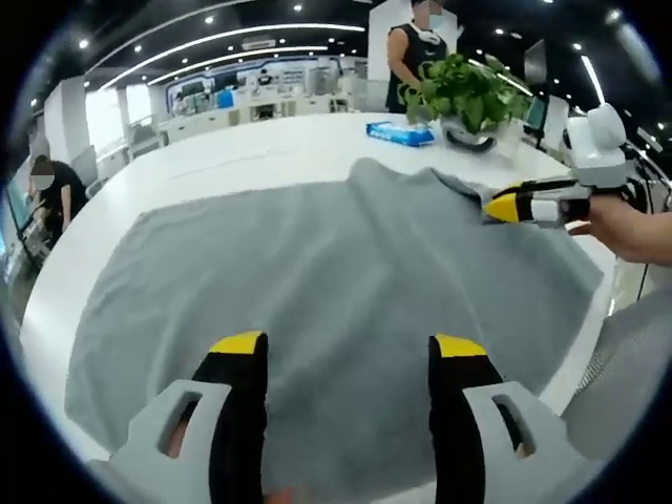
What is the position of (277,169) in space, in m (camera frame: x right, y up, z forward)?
(-0.114, 0.127, 0.356)

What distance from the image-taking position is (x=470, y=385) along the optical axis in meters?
0.061

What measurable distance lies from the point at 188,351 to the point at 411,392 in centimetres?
15.0

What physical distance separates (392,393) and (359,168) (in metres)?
0.278

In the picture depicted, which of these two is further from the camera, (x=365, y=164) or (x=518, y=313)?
(x=365, y=164)

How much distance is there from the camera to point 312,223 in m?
0.230

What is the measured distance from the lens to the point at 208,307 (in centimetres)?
14.7

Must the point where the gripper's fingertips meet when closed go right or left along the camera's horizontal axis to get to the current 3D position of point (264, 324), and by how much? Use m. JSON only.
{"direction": "left", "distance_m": 0.053}

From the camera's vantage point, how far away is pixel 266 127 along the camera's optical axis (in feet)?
2.285

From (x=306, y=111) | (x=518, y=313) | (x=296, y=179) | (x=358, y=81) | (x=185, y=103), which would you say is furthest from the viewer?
(x=185, y=103)

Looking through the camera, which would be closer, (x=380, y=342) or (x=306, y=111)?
(x=380, y=342)

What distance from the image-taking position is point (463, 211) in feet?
0.861

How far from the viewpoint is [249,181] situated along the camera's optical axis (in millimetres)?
324

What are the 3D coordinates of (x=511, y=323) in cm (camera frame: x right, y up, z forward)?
(13.7, -6.6, 13.5)

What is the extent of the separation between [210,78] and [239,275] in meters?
5.940

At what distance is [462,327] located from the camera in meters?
0.138

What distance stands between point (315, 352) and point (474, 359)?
9.2 centimetres

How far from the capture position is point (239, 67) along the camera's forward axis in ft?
12.117

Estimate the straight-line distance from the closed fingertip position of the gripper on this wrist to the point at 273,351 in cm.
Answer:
4.7

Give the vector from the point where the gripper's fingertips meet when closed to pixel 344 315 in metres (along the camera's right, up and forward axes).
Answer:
(0.003, 0.001, 0.024)

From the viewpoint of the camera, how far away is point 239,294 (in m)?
0.160

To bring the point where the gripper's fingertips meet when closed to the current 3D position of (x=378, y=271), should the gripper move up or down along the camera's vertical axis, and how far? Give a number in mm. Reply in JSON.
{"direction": "up", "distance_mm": 28}

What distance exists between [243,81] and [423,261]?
235.41 inches

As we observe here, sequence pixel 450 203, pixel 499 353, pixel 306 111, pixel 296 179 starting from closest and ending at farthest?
pixel 499 353
pixel 450 203
pixel 296 179
pixel 306 111

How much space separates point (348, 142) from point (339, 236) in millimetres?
370

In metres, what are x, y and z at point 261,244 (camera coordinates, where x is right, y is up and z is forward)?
(-0.080, -0.001, 0.207)

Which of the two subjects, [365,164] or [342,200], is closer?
[342,200]
